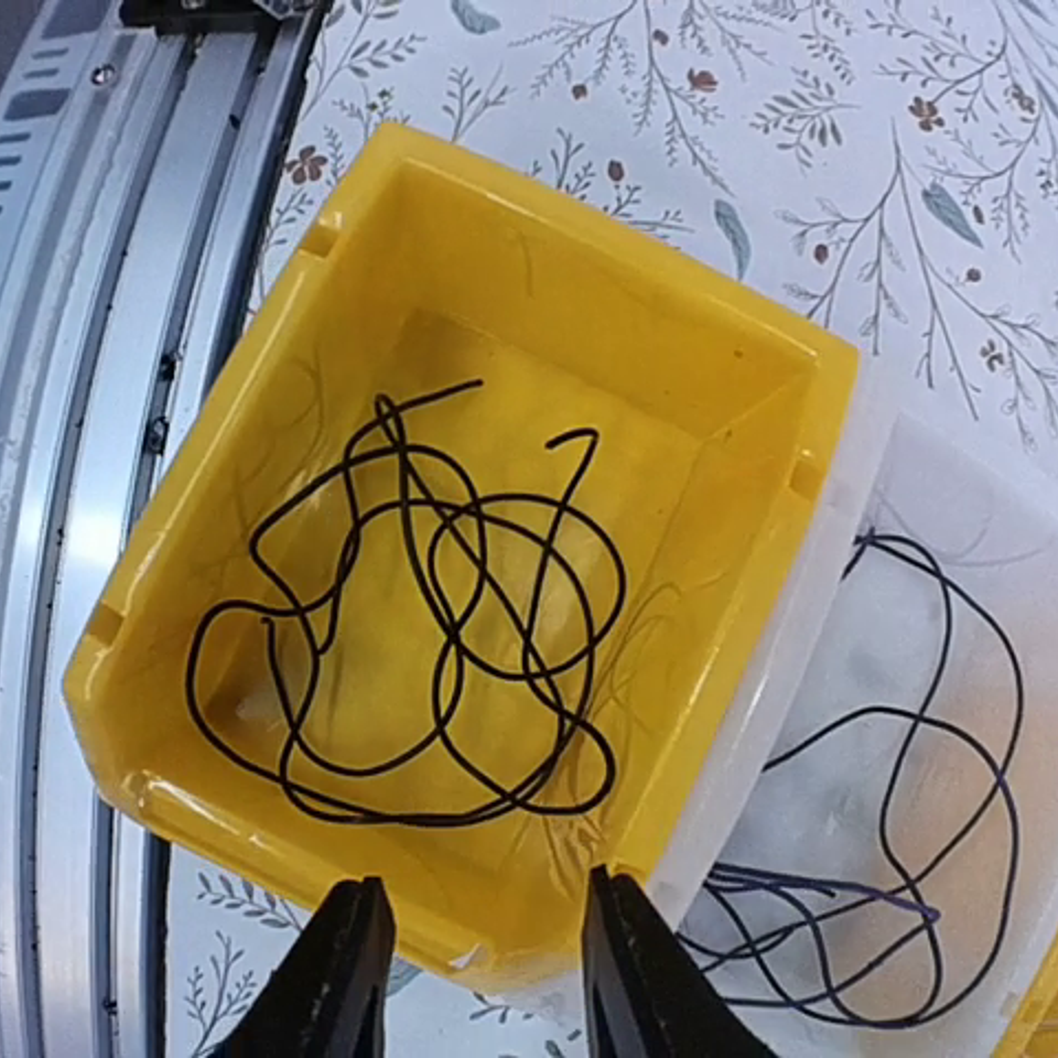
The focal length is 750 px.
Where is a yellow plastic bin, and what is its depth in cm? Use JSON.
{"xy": [441, 270], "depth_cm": 18.8}
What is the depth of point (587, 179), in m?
0.23
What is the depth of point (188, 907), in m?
0.20
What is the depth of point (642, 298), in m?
0.16
